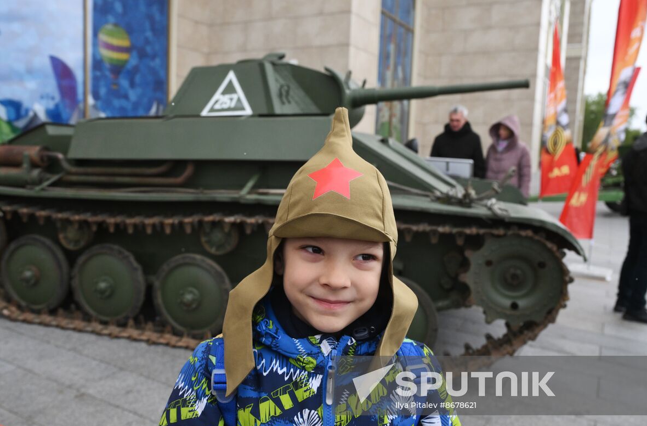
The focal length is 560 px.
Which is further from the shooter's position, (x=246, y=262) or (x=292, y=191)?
(x=246, y=262)

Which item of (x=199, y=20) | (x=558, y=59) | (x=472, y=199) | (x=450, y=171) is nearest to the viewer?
(x=472, y=199)

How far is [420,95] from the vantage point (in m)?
5.63

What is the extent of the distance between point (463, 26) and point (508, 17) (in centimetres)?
151

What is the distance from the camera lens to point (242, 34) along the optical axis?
1449 centimetres

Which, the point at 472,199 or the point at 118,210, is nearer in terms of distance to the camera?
the point at 472,199

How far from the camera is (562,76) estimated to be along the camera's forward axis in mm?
9744

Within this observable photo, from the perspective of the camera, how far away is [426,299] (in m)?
4.40

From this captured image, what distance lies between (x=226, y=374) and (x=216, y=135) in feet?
11.8

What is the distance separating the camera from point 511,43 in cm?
1920

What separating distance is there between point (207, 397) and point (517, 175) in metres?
6.84

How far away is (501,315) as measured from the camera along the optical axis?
4.16m

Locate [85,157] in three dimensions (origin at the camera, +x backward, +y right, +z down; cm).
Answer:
(-518, -221, -51)

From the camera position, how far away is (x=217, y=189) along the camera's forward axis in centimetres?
493

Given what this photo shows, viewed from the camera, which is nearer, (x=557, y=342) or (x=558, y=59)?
(x=557, y=342)

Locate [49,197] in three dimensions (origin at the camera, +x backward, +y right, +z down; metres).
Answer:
(-5.12, -2.53, -0.14)

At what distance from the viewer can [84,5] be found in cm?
1130

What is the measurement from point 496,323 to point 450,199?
87.1 inches

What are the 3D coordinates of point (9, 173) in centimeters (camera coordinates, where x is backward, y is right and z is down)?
(-530, -301, -38)

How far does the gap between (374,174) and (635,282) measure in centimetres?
551

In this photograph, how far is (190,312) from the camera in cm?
495

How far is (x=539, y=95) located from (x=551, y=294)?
56.3 feet

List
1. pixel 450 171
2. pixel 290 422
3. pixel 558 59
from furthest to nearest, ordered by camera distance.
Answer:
pixel 558 59, pixel 450 171, pixel 290 422
